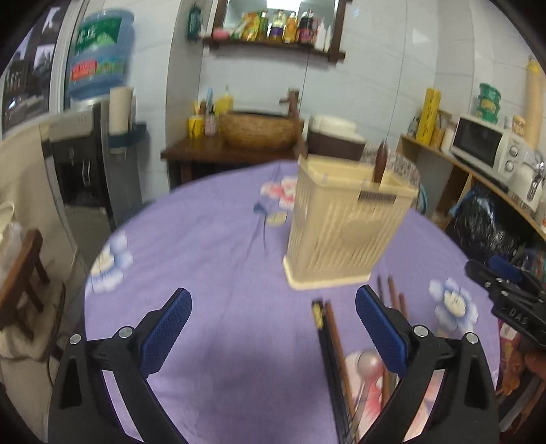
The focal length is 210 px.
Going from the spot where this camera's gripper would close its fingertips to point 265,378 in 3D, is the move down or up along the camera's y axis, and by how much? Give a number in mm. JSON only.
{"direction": "down", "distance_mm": 113}

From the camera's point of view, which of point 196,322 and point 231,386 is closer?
point 231,386

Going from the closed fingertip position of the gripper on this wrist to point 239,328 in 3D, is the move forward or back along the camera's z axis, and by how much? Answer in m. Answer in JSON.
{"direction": "forward", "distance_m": 0.084}

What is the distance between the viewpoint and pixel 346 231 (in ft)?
0.727

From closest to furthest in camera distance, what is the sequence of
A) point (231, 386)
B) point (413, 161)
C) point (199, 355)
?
point (231, 386), point (199, 355), point (413, 161)

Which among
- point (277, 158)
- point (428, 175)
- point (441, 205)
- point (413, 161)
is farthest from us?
point (413, 161)

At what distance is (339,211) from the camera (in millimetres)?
202

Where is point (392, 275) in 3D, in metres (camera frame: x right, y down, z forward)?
(0.202, 0.078, 0.311)

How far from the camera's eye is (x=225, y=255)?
30.5 centimetres

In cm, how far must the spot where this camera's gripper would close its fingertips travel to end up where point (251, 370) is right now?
11.8

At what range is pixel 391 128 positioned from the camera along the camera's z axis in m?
1.079

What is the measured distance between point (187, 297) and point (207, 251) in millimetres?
212

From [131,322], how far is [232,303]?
13.0 cm

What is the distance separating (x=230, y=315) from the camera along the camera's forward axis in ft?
0.743

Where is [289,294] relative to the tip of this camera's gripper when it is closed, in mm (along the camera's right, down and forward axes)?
(21, 50, 134)

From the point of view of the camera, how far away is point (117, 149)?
54.9cm

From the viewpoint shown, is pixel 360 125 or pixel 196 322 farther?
pixel 360 125

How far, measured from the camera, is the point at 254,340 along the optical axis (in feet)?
0.674

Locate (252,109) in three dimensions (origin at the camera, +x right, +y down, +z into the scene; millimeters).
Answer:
(-122, -677, 1044)

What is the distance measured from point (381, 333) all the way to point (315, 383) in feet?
0.485

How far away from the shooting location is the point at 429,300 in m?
0.268

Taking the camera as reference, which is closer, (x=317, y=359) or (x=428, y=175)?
(x=317, y=359)

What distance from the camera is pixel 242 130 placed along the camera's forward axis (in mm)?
736

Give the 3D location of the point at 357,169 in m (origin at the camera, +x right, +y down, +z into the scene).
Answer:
(0.111, -0.078, 0.253)

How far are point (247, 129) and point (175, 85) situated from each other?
41.8 cm

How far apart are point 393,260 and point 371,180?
0.573 ft

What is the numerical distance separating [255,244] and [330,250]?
0.135 meters
